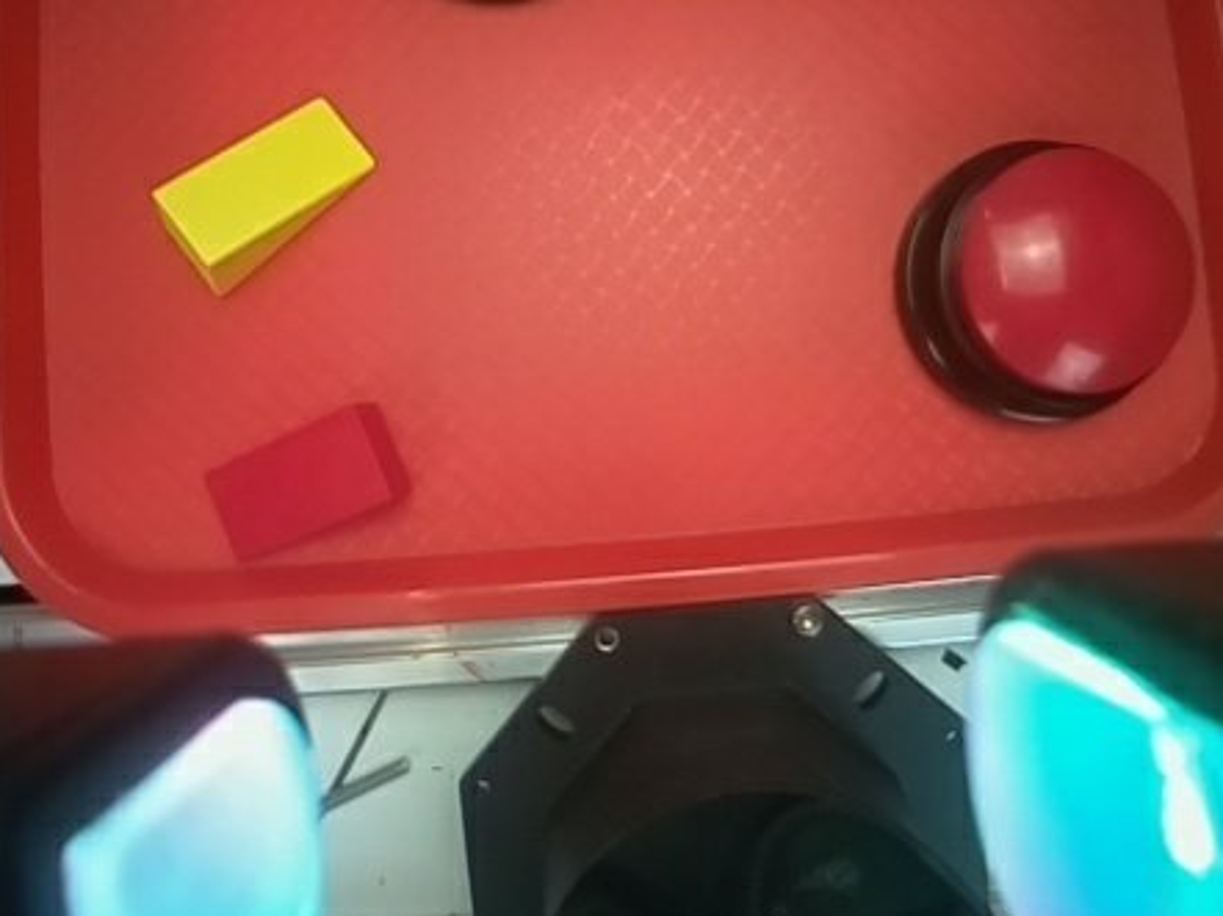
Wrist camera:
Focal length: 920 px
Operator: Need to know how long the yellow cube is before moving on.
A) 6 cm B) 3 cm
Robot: A)
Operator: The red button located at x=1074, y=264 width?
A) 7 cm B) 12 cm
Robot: A)
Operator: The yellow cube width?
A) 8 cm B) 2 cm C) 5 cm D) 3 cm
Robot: D)
